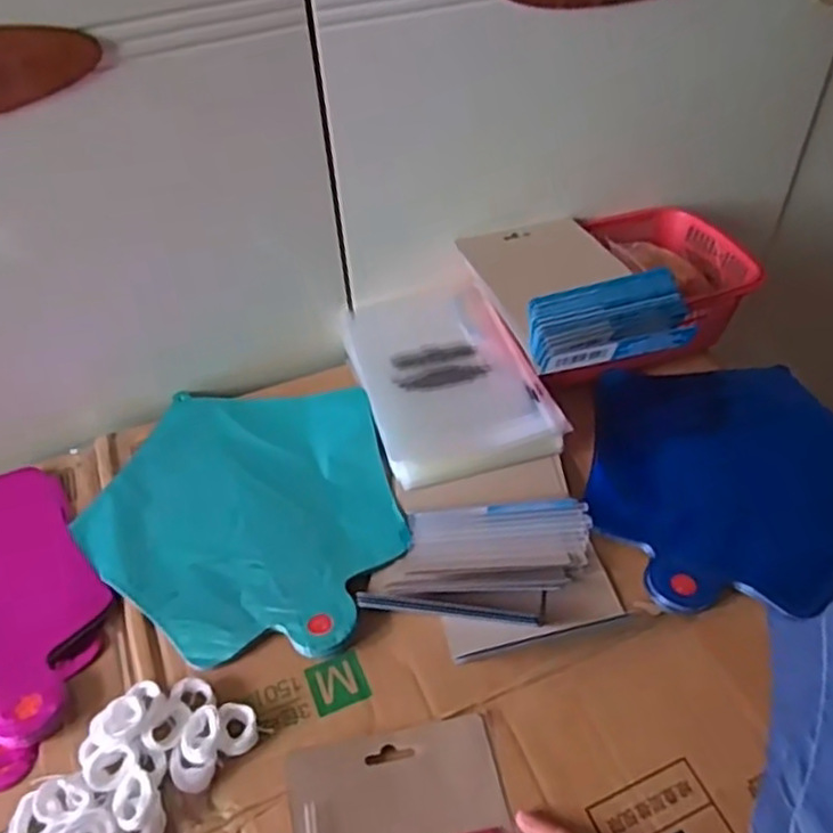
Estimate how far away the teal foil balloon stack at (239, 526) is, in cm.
55.1
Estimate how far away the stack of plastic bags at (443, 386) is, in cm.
62.2
